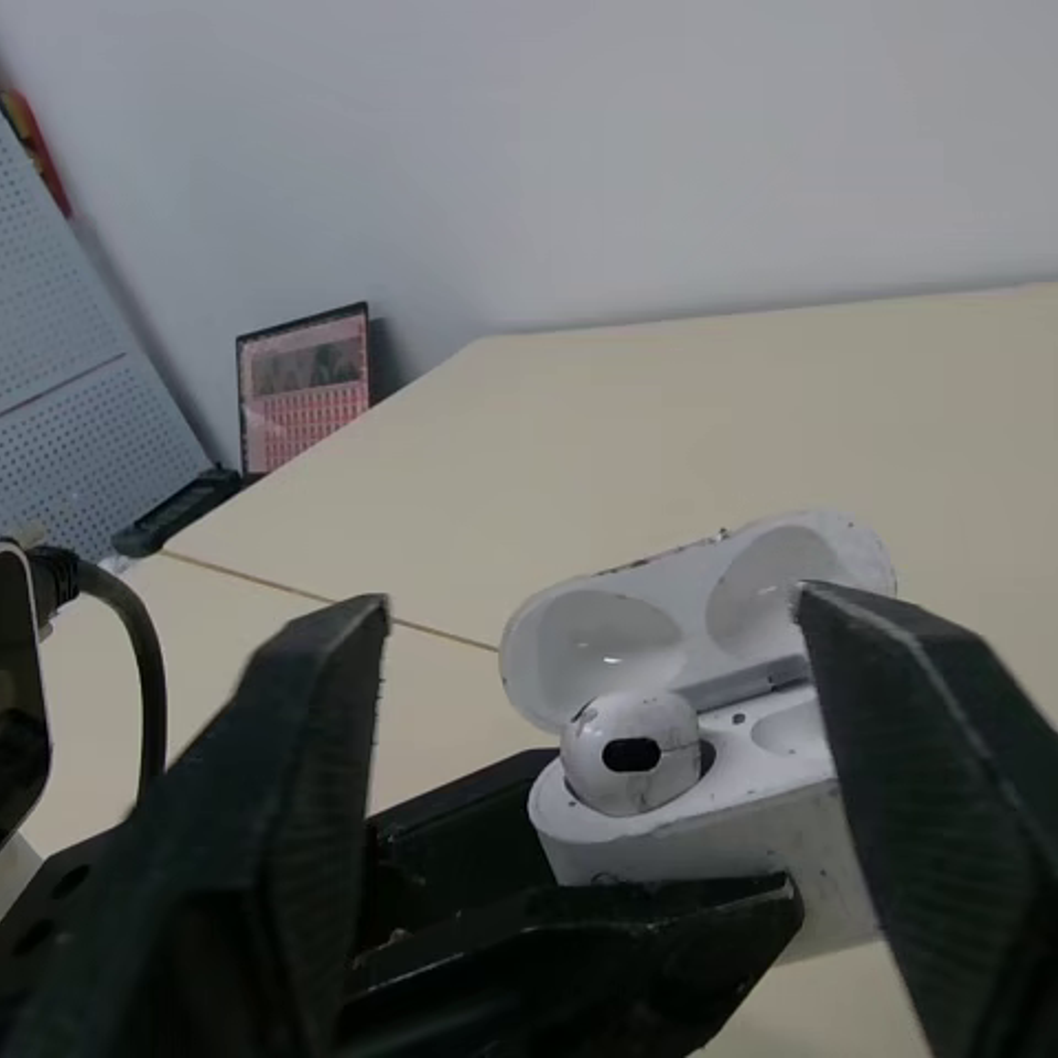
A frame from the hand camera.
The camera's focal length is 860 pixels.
Prompt: Any idea how wide the earbud is? Use a full sentence.
Response: A grasp on the earbud requires a jaw opening of about 0.016 m.

Prompt: How far off is the earbud from whoever took this picture? Use a full sentence.
Response: Relative to the camera, the earbud sits at a depth of 0.098 m.

Prompt: How far does the case lid lie from the point of view of this shot? Use a full sentence.
Response: Judging by eye, the case lid is 0.107 m from the camera.

